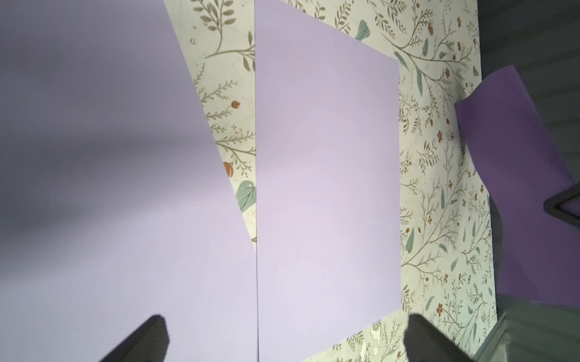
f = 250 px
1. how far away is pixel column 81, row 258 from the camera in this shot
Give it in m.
0.131 metres.
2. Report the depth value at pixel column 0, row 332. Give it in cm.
11.3 centimetres.
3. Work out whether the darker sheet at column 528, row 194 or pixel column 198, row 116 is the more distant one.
The darker sheet at column 528, row 194.
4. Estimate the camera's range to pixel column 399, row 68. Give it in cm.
32.5 centimetres.
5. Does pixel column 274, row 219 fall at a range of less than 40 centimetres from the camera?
Yep.
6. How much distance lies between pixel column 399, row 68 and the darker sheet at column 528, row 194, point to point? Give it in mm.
230 millimetres.
